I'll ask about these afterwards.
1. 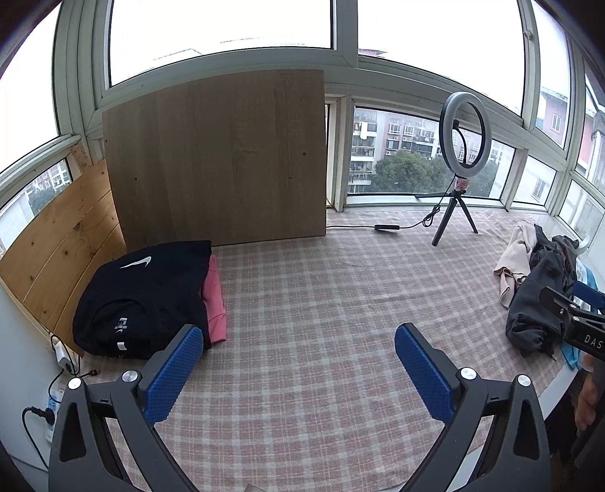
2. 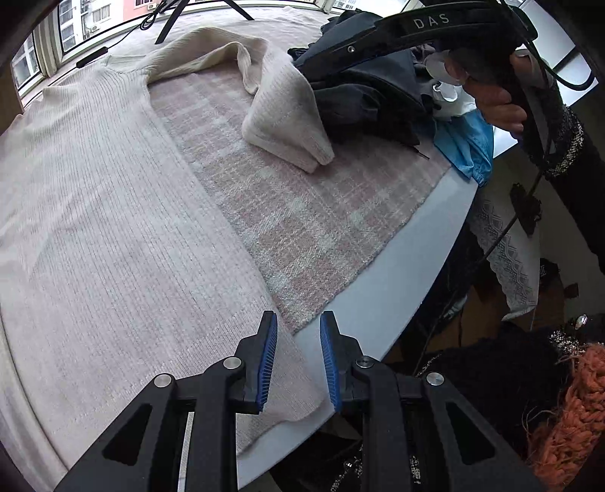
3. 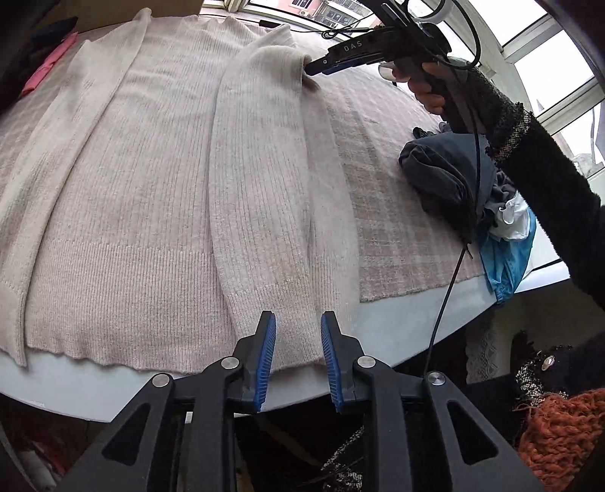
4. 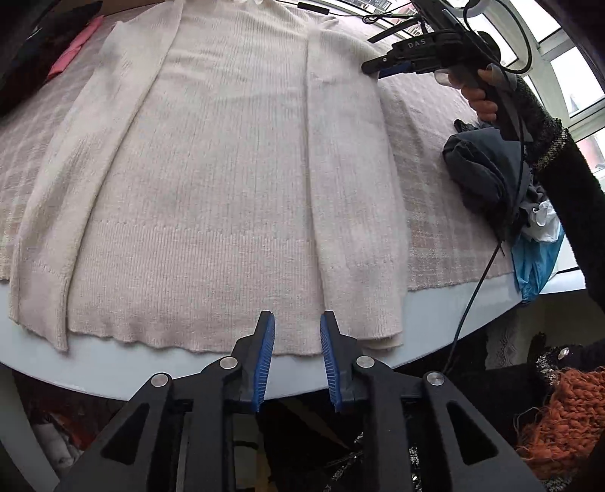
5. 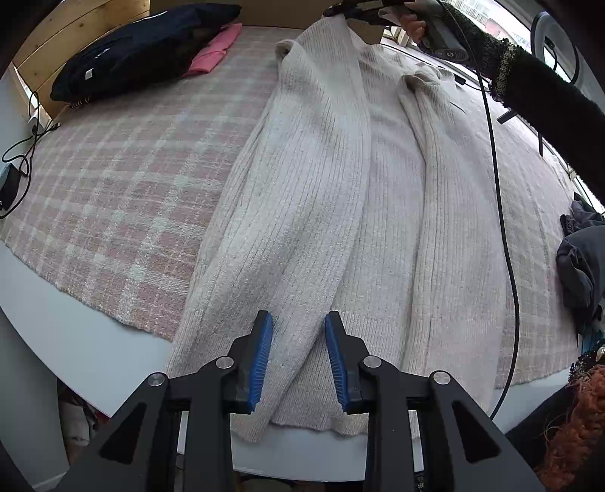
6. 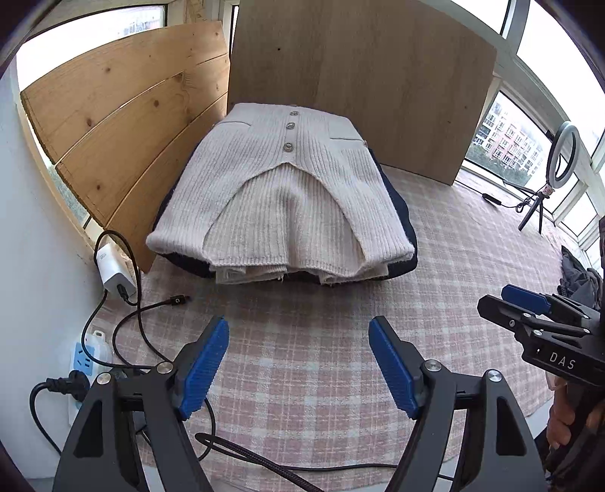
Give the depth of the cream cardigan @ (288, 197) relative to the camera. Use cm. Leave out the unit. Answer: 22.3
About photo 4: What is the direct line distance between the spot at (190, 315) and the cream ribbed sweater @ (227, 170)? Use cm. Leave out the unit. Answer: 11.2
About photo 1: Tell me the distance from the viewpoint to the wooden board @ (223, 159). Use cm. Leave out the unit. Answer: 45.6
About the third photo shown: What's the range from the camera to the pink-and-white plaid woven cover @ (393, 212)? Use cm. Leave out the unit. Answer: 25.6
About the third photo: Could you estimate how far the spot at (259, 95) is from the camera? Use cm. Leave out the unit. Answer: 21.3
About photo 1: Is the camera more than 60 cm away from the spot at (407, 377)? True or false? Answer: False.
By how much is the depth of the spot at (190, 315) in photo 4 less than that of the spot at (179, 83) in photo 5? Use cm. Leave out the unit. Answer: 6.5
